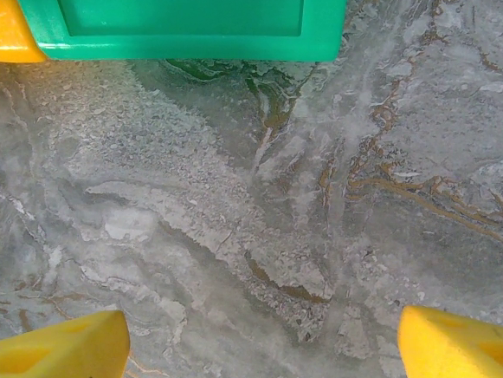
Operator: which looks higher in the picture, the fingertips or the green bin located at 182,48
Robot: the green bin located at 182,48
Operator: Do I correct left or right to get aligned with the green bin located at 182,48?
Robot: left
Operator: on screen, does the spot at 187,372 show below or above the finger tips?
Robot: below
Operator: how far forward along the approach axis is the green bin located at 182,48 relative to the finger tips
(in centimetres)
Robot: 7.7
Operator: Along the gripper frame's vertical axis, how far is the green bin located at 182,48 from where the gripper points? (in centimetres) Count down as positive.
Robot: -6.8
